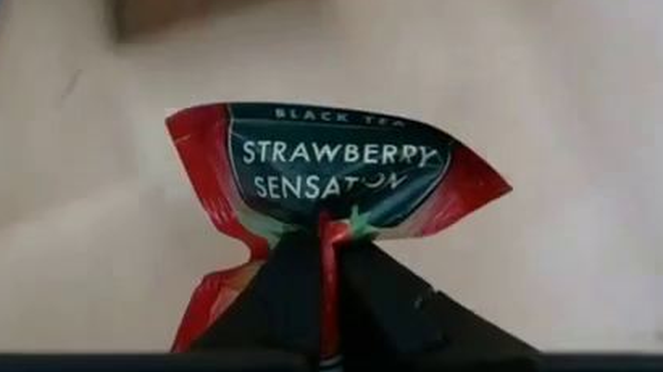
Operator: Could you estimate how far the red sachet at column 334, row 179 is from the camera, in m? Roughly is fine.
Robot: 0.10 m
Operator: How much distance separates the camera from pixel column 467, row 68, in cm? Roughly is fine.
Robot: 18 cm
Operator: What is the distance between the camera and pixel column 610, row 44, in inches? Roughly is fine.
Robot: 8 in
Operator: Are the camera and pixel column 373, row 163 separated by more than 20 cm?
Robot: no
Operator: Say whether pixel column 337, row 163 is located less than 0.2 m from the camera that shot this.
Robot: yes
